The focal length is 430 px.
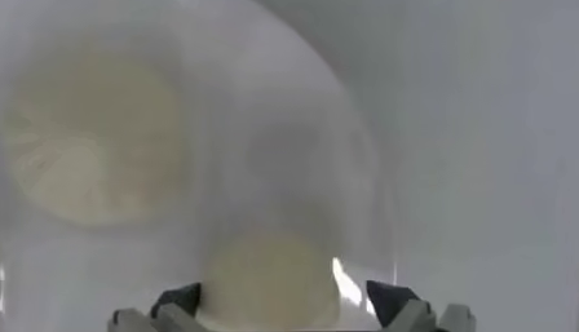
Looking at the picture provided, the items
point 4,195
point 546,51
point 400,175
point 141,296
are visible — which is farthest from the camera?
point 546,51

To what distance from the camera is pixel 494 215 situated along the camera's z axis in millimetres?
310

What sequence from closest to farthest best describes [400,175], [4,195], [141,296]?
[4,195]
[141,296]
[400,175]

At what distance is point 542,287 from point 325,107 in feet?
0.753

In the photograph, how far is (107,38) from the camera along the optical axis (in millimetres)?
203

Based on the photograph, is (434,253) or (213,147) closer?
(213,147)

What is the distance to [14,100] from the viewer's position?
19.4 cm

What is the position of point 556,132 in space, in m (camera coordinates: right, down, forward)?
(0.197, -0.024, 0.327)

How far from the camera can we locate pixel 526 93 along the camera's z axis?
31.5 cm

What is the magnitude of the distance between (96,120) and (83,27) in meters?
0.043

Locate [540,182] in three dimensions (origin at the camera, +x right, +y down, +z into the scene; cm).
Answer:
(18.5, 1.3, 32.4)

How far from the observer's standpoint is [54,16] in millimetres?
194

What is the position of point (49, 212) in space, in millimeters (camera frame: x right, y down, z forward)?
(-117, 23, 201)

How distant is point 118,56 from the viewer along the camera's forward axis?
0.675 feet

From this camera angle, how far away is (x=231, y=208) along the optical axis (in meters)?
0.233

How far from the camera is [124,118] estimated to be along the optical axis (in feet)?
0.690

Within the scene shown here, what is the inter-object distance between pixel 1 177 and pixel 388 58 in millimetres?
223

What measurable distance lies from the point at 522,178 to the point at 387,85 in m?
0.131

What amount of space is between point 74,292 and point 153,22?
5.51 inches

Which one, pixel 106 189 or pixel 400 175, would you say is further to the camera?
pixel 400 175

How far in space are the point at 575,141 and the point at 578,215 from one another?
5.7 centimetres

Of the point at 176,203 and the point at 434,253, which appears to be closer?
the point at 176,203

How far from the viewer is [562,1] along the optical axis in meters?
0.323
